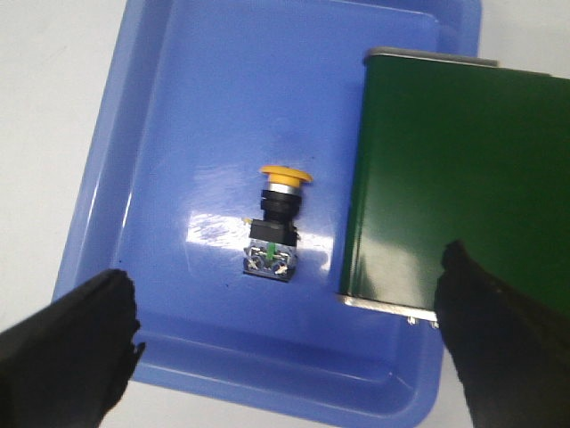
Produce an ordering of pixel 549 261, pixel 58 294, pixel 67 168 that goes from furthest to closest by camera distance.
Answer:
pixel 67 168, pixel 58 294, pixel 549 261

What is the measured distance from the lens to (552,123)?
0.862 feet

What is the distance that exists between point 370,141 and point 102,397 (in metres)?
0.213

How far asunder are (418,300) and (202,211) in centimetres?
16.8

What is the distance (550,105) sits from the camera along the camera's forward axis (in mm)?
265

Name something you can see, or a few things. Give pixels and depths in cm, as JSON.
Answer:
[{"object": "blue tray", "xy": [160, 134], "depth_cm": 34.3}, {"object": "green conveyor belt", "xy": [454, 178], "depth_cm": 26.1}, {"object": "button", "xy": [273, 224], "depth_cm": 29.8}]

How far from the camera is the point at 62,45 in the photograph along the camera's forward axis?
1.171 feet

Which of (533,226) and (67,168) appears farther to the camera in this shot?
(67,168)

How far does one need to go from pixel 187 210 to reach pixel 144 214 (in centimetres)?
3.3

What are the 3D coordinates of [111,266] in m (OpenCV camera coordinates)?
(-0.129, 0.053, 0.326)

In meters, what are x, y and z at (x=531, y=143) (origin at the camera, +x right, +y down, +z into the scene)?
(0.146, -0.030, 0.262)

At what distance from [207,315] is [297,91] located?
0.183 metres

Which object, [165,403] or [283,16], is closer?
[165,403]

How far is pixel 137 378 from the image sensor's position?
0.944ft

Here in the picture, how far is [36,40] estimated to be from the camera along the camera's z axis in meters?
0.359

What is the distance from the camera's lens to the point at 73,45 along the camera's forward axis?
356 mm

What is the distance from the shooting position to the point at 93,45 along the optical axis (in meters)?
0.355

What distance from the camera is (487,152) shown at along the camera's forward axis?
262 mm
